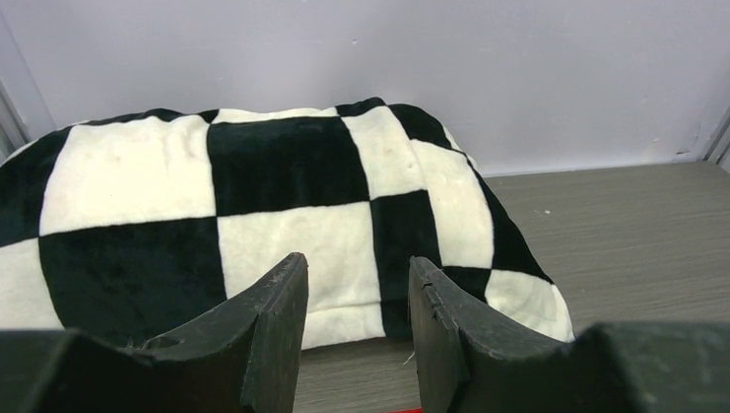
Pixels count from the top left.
The camera is separated from the spot at pixel (390, 274) by 411mm.
In this image, the depth of the spot at pixel (620, 131) is roughly 774mm.
From the lens, the spot at pixel (450, 272) is about 429mm away.
From the viewpoint of this photo, the spot at pixel (668, 38) is 678mm away.
In camera coordinates, the spot at pixel (694, 7) has a depth of 653mm.
Relative to the camera, the spot at pixel (237, 116) sits at a depth of 506mm.
The real-world distance between the spot at pixel (450, 272) and the spot at pixel (237, 116) is approximately 304mm.
